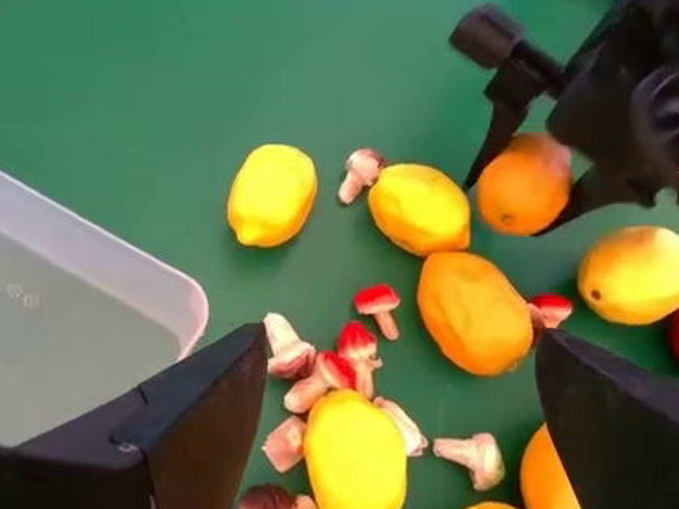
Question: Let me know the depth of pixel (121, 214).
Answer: 30.4 cm.

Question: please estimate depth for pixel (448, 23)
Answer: 46.6 cm.

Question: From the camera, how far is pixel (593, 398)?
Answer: 8.1 cm.

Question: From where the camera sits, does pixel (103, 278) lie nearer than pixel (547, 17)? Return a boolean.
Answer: True

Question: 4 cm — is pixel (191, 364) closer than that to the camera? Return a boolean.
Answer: False

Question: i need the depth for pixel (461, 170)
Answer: 39.3 cm.

